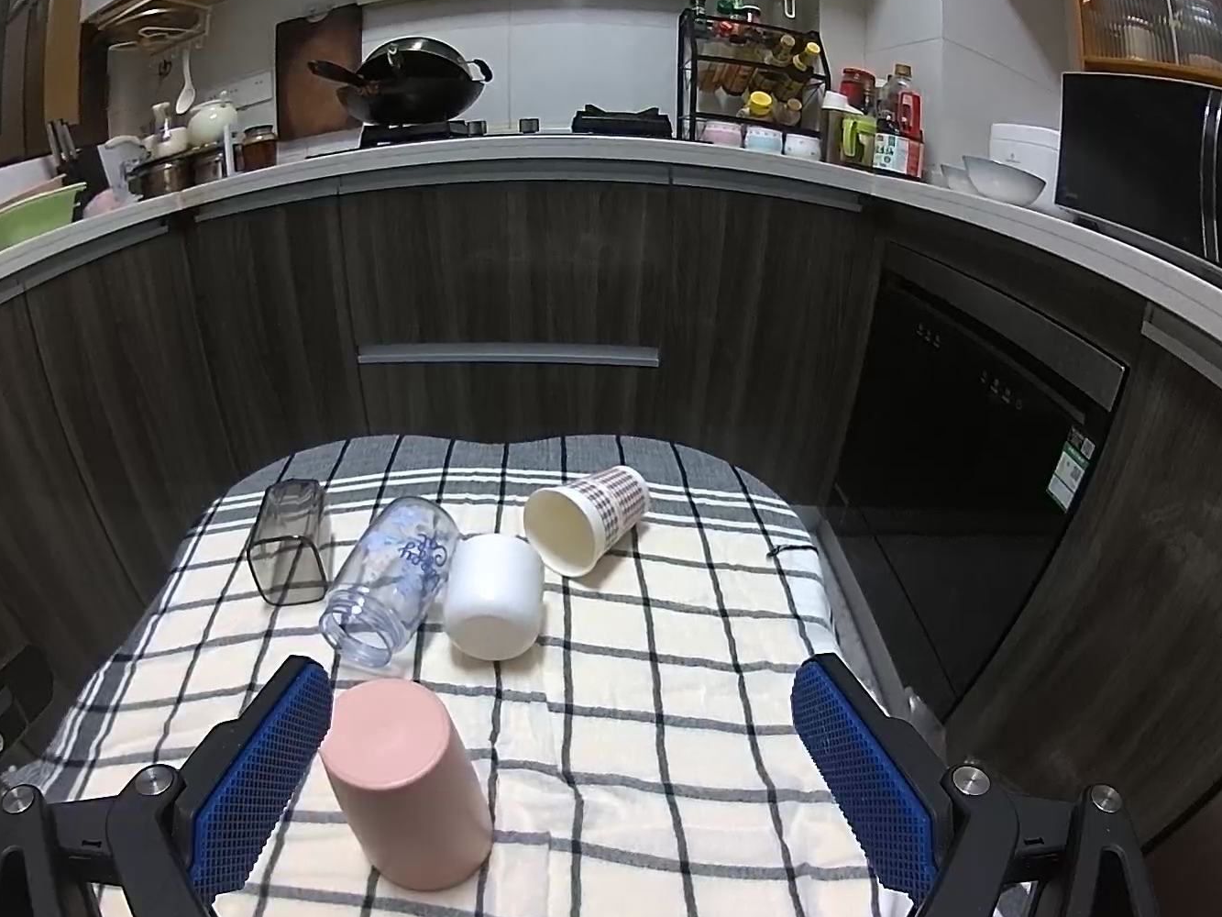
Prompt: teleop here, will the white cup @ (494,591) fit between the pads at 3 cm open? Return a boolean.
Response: false

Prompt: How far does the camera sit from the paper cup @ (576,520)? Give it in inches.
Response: 16.4 in

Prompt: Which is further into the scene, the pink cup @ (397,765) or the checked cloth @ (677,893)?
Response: the checked cloth

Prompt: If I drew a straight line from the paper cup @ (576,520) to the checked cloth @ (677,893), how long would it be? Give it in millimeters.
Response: 267 mm

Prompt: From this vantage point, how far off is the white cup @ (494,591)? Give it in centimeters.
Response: 34.9 cm

